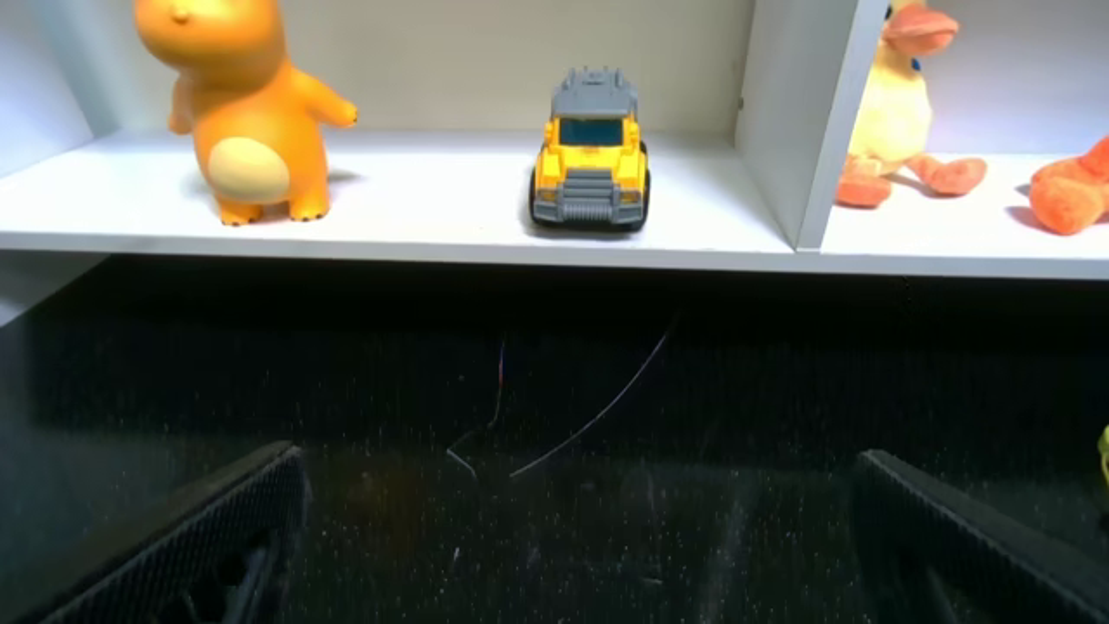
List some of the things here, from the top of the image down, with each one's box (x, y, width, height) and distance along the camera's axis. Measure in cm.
1. orange dinosaur figurine: [133, 0, 224, 225], 28.8 cm
2. yellow plush duck: [837, 0, 149, 208], 33.2 cm
3. yellow toy truck: [529, 69, 121, 162], 27.9 cm
4. orange dinosaur figurine: [1029, 137, 80, 99], 29.6 cm

